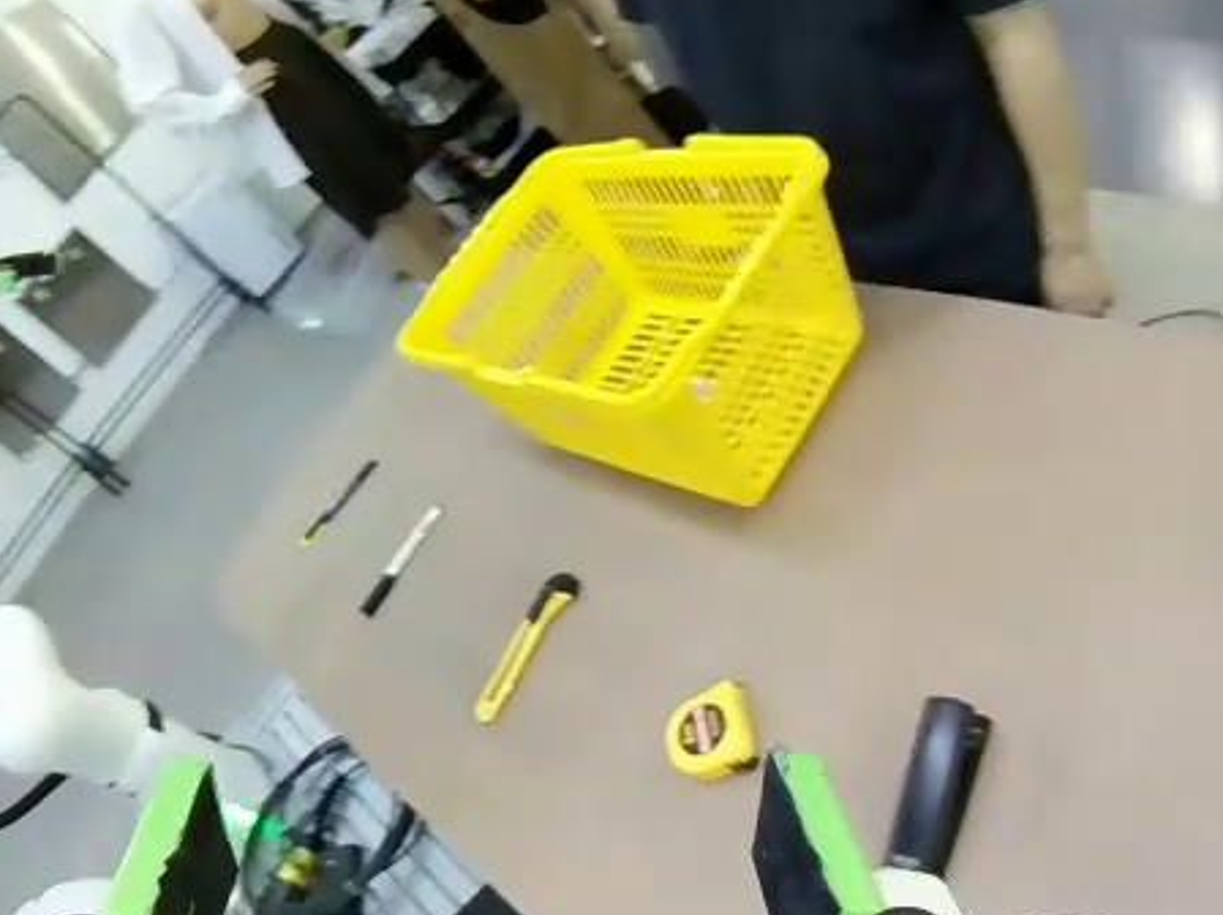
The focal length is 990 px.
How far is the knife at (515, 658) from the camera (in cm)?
84.4
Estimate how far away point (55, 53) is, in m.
3.93
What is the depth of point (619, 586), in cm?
81.5
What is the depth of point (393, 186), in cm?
252.2
